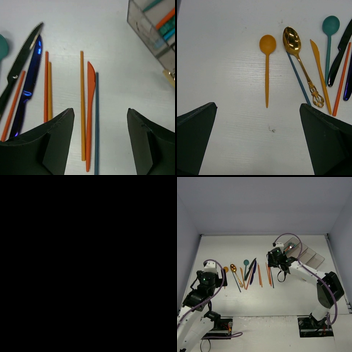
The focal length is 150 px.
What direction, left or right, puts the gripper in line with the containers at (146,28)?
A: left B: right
B
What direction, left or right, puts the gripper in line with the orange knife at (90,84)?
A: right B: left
B
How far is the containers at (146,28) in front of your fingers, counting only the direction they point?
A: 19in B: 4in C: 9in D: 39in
B
